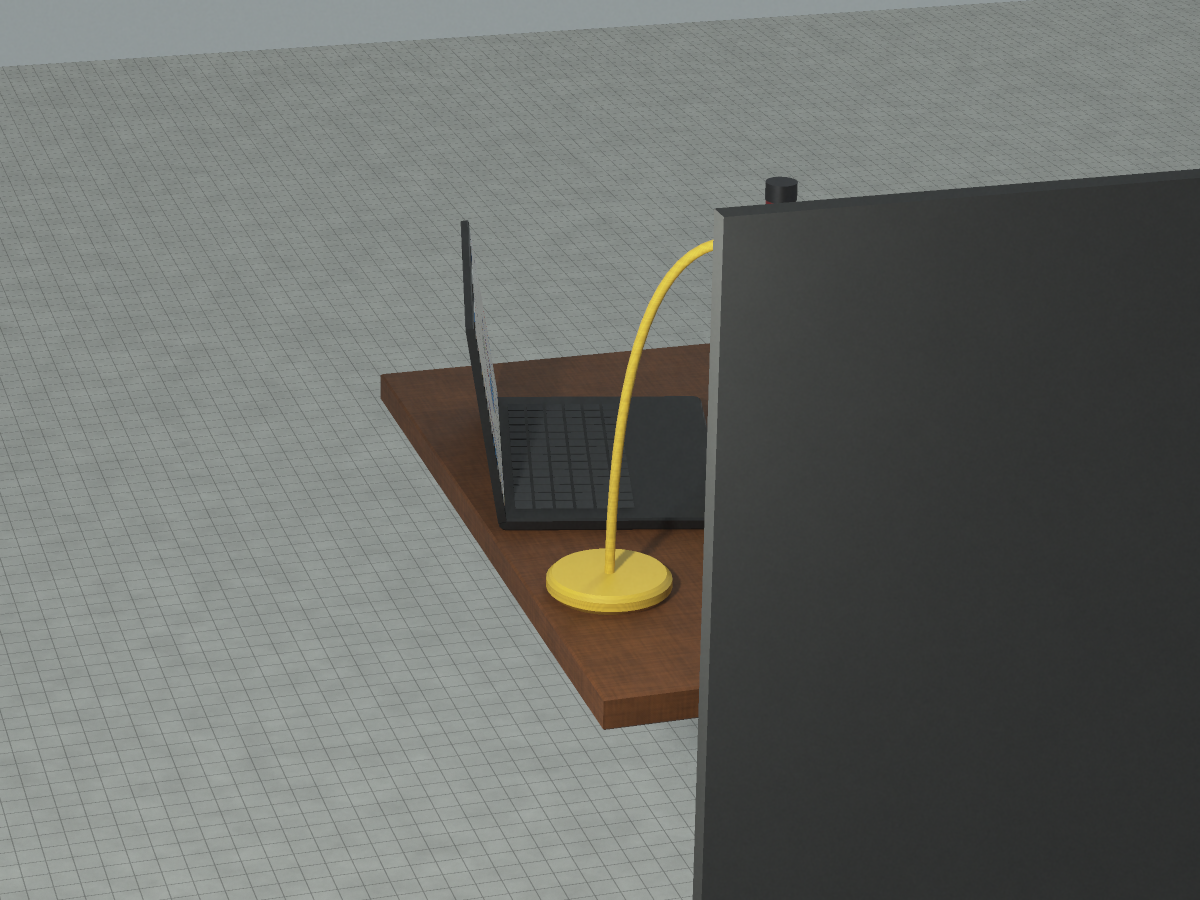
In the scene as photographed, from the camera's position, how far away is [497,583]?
4.66m

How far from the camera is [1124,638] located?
2.45 m

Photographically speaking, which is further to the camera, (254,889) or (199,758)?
(199,758)

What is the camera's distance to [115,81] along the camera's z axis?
278.11 inches

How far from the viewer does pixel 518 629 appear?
452.0 cm

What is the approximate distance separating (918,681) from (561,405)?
902mm

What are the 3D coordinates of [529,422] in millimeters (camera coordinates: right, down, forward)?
(-70, -27, 3192)

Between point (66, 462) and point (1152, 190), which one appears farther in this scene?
point (66, 462)

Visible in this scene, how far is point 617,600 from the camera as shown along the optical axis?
9.200 feet

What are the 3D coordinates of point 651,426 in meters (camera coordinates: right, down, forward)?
(0.051, -0.023, 3.190)

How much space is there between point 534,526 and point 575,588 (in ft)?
0.55

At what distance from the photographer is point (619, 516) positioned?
298.2 centimetres

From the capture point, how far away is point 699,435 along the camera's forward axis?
3.17 meters

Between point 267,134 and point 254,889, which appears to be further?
point 267,134

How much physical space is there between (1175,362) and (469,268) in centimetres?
87.9

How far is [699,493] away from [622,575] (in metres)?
0.21

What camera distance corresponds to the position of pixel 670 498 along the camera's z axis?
9.918 feet

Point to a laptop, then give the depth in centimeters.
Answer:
[574,447], 313.3 centimeters
